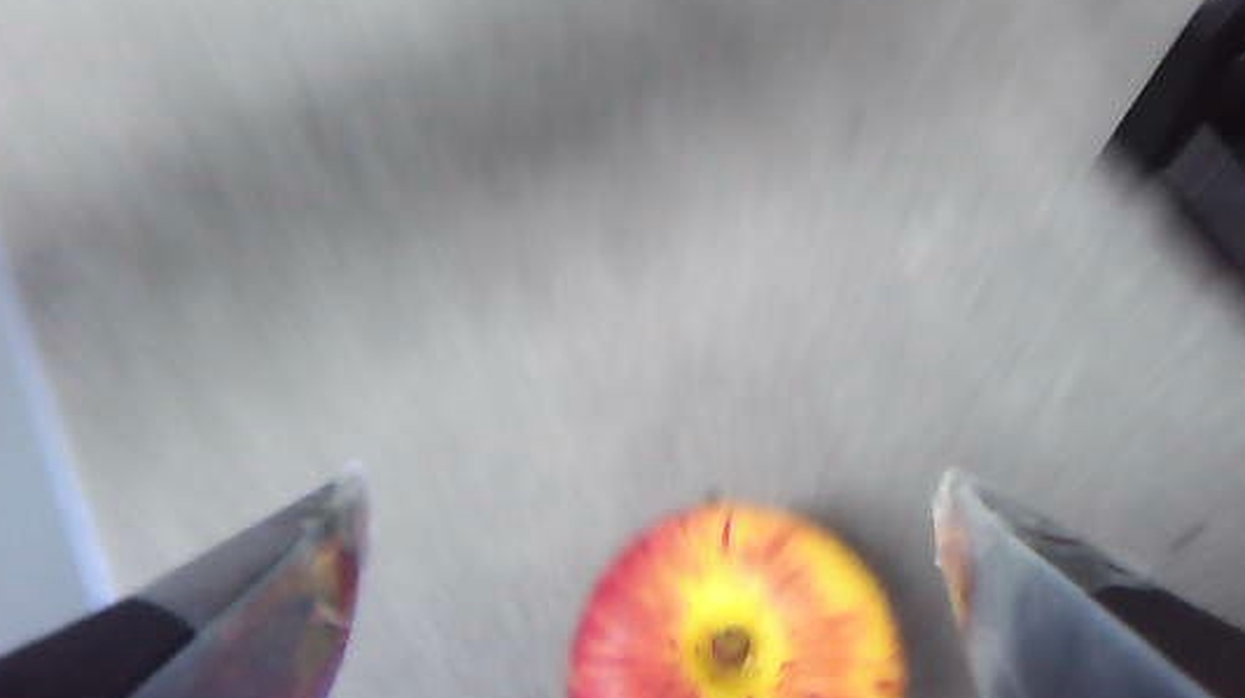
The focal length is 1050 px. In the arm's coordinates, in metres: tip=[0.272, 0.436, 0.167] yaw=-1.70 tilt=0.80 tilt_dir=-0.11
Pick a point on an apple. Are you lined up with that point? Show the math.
Apple: pixel (739, 643)
Going straight down, the gripper lands at: (659, 605)
Gap right in the image ≈ 0.016 m
Gap up in the image ≈ -0.007 m
Image right, in the arm's axes = (cos(yaw), sin(yaw)) = (cos(-1.70), sin(-1.70)) = (-0.129, -0.992)
Image up, in the arm's axes = (-sin(yaw), cos(yaw)) = (0.992, -0.129)
Move = gap right · image right + gap up · image up = 0.016 · (-0.129, -0.992) + (-0.007) · (0.992, -0.129) = (-0.009, -0.015) m
Goal = tip + move = (0.272, 0.436) + (-0.009, -0.015) = (0.263, 0.421) m
Distance to move = √((-0.009)² + (-0.015)²) = 0.017 m
Lined up (within 0.02 m)? 0.017 < 0.02, so yes
